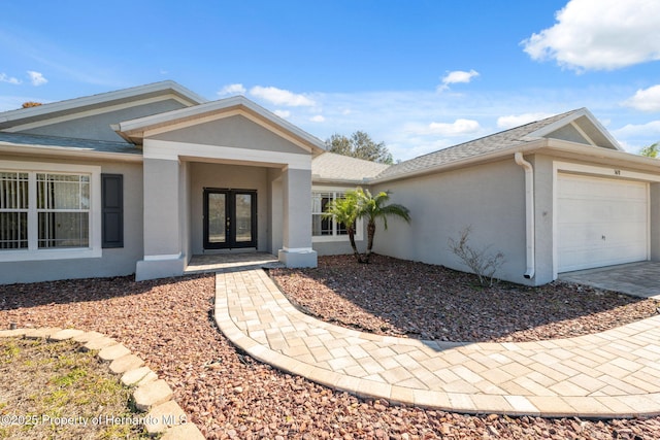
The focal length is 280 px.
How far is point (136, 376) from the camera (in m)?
3.051
